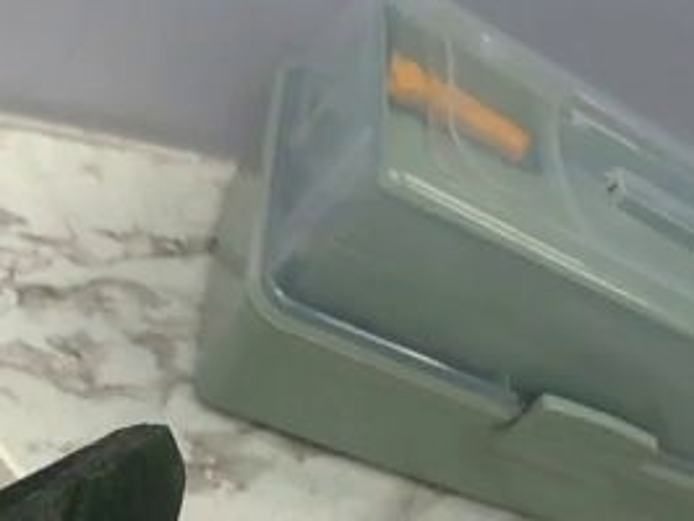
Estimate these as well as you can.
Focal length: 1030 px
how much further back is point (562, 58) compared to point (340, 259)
24.3 cm

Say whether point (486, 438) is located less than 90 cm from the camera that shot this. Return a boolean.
true

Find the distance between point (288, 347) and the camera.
54.9 cm

